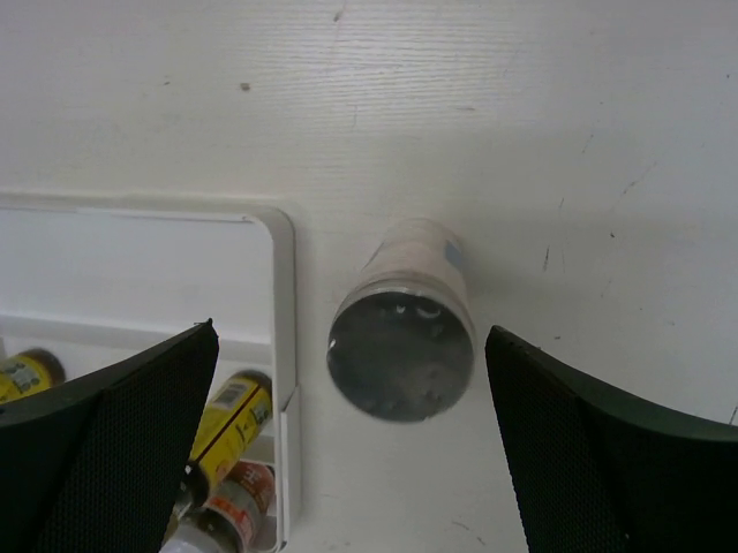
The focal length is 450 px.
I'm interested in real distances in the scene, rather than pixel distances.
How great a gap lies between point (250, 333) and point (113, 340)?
120mm

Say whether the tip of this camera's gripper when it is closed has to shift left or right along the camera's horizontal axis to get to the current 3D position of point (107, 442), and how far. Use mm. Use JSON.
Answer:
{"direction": "left", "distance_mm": 45}

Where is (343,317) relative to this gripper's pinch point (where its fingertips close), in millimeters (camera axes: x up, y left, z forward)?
(4, 4, 20)

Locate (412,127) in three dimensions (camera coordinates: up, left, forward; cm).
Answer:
(9.8, -2.7, 28.4)

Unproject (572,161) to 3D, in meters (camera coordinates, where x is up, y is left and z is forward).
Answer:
(0.075, -0.125, 0.275)

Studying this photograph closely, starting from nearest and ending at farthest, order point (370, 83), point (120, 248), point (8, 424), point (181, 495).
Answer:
point (8, 424) → point (181, 495) → point (370, 83) → point (120, 248)

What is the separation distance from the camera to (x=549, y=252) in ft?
0.964

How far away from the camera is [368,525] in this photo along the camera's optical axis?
0.385 metres

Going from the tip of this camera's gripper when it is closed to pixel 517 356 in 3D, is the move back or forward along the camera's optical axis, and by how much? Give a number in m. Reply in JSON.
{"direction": "back", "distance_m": 0.031}

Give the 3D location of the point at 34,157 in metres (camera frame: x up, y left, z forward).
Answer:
(0.094, 0.249, 0.331)

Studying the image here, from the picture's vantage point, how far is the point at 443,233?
0.286 meters

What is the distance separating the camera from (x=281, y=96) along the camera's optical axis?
11.44 inches

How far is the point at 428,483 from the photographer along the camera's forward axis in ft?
1.188

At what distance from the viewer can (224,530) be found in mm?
299

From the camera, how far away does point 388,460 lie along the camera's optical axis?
0.362 m

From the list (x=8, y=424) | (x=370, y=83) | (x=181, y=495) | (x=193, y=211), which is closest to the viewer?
(x=8, y=424)

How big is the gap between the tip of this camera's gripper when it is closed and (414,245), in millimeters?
85

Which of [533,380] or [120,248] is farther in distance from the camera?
[120,248]

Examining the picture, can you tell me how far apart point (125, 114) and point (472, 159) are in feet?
0.785

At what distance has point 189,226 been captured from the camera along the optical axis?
0.324 m

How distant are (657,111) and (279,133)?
0.756ft

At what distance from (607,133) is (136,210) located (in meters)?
0.317

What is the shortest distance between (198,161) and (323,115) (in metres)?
0.095

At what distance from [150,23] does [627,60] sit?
29.4cm

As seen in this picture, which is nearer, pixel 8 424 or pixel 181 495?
pixel 8 424

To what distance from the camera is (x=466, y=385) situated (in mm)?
169
